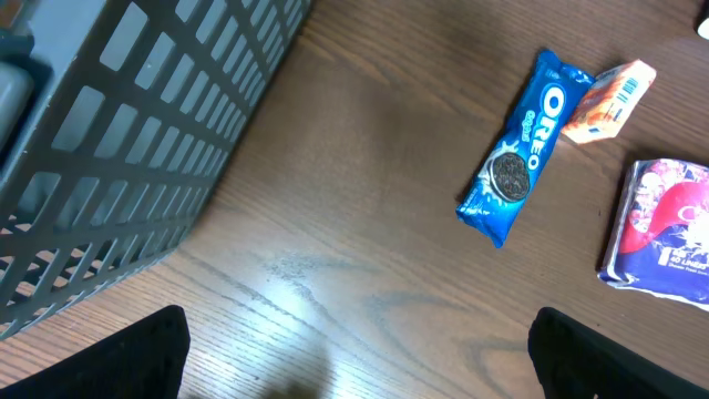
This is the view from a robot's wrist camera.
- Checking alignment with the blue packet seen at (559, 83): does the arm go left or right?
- Right.
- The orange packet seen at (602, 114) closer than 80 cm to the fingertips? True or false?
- True.
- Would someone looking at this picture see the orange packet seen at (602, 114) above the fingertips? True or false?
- True.
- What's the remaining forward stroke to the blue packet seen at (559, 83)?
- ~29.5 cm.
